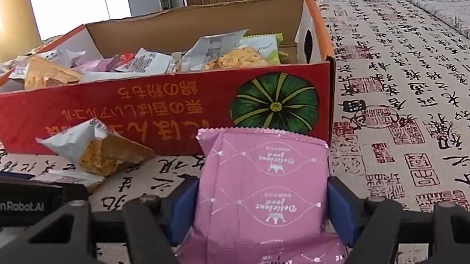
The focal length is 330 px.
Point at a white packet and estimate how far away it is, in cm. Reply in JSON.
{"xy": [209, 48], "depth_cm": 28.0}
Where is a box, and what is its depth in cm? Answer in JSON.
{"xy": [158, 111], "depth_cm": 21.7}
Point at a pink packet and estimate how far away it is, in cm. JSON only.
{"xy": [262, 186], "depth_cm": 12.7}
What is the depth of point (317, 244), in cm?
11.3
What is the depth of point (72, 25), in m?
2.681
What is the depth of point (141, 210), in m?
0.084
